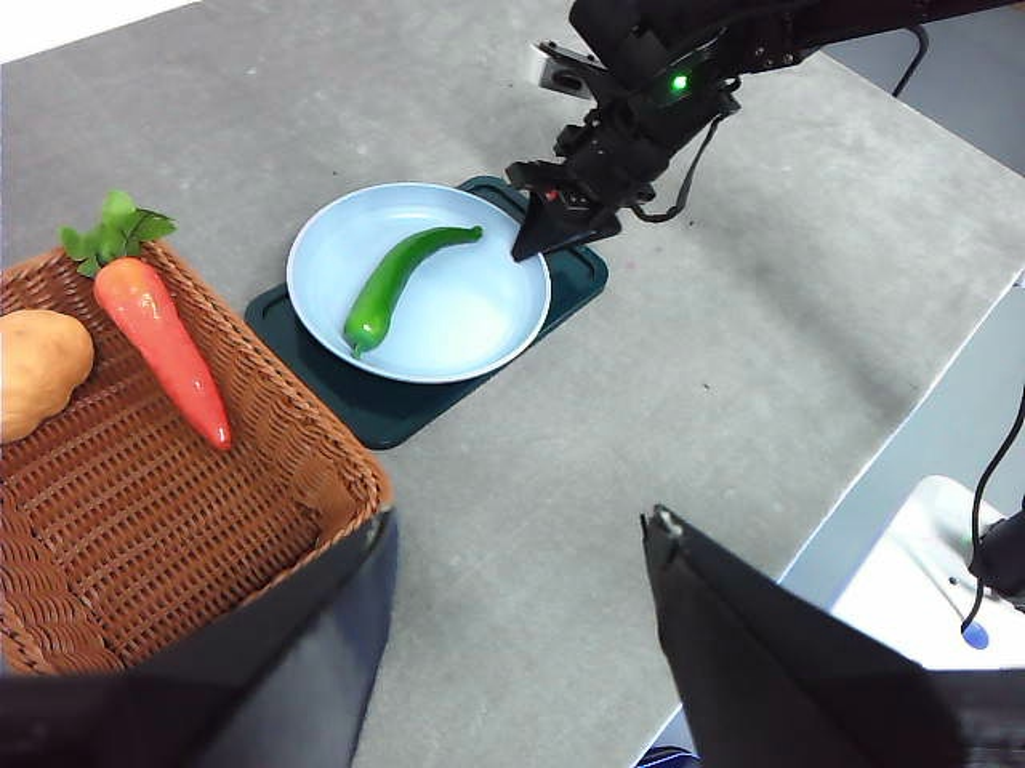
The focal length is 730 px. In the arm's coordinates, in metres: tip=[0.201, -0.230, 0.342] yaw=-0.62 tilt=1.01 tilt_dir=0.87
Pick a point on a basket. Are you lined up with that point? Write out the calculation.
Basket: pixel (306, 432)
Going straight down, the gripper lands: below the image
Error right in the image ~ -0.099 m
Error up in the image ~ 0.186 m
Image right, in the arm's axes = (cos(yaw), sin(yaw)) = (cos(-0.62), sin(-0.62)) = (0.814, -0.581)
Image up, in the arm's axes = (-sin(yaw), cos(yaw)) = (0.581, 0.814)
Move = error right * image right + error up * image up = -0.099 * (0.814, -0.581) + 0.186 * (0.581, 0.814) = (0.027, 0.209) m
Goal = tip + move = (0.201, -0.230) + (0.027, 0.209) = (0.228, -0.021) m
Distance to move = sqrt(0.027**2 + 0.209**2) = 0.211 m
Lined up (within 0.02 m)? 0.211 >= 0.02, so no
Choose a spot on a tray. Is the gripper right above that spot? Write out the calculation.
Tray: pixel (378, 413)
Going straight down, the gripper lands: below the image
Error right in the image ~ -0.062 m
Error up in the image ~ 0.236 m
Image right, in the arm's axes = (cos(yaw), sin(yaw)) = (cos(-0.62), sin(-0.62)) = (0.814, -0.581)
Image up, in the arm's axes = (-sin(yaw), cos(yaw)) = (0.581, 0.814)
Move = error right * image right + error up * image up = -0.062 * (0.814, -0.581) + 0.236 * (0.581, 0.814) = (0.087, 0.228) m
Goal = tip + move = (0.201, -0.230) + (0.087, 0.228) = (0.288, -0.002) m
Distance to move = sqrt(0.087**2 + 0.228**2) = 0.244 m
Lined up (within 0.02 m)? 0.244 >= 0.02, so no
